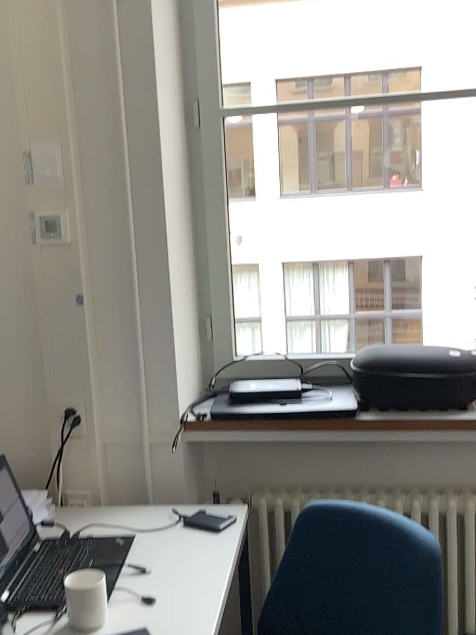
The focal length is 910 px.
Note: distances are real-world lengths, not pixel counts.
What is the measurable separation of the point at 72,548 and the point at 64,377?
0.56 m

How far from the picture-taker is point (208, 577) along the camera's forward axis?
189 cm

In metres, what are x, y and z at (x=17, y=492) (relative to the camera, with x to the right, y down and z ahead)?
(-0.56, 0.45, 2.29)

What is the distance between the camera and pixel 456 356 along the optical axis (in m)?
2.41

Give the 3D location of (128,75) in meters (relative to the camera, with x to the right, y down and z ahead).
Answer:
(-0.28, -0.60, 2.28)

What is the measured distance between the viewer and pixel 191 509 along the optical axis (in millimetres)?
2342

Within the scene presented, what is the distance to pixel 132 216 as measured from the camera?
2.32 meters

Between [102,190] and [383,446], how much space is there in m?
1.01

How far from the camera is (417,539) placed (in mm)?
1694

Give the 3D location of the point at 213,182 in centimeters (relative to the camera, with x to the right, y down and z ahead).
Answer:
(-7, -38, 256)

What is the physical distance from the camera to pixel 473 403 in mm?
2404

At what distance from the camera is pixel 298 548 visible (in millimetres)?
1871

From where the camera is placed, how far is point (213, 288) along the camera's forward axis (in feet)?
8.59

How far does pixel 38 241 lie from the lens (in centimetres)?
234

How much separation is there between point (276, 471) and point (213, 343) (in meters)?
0.42
